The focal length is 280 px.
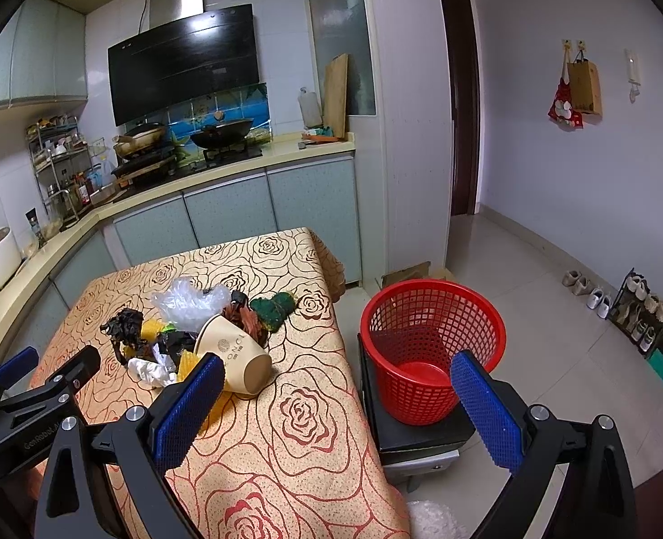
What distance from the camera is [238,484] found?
0.637ft

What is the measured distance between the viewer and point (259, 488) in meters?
0.191

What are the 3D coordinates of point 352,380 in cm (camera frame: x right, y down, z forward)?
(2.4, 12.4, 29.5)

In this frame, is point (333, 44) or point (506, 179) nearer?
point (333, 44)

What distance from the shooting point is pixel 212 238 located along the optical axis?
1.131m

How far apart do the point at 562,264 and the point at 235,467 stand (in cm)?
212.6

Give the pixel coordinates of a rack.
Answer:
[633, 303]

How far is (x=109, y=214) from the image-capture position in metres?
0.901

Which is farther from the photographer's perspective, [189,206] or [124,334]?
[189,206]

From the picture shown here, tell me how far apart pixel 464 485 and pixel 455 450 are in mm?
408

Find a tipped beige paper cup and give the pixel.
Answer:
(235,352)

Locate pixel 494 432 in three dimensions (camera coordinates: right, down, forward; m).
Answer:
(0.052, 0.051, 0.066)

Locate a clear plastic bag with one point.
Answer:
(188, 301)

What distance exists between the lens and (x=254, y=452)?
0.226m

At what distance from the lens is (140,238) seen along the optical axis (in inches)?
39.88

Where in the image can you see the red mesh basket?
(432, 347)

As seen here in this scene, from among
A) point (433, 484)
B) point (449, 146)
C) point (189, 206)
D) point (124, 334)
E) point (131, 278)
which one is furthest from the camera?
point (189, 206)

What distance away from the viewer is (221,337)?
11.67 inches

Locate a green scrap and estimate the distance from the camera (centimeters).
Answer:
(274, 310), 37.5 centimeters

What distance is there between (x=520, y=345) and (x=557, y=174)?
122.4 cm

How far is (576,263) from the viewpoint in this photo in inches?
52.87

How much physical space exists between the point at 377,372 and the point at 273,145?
4.399ft
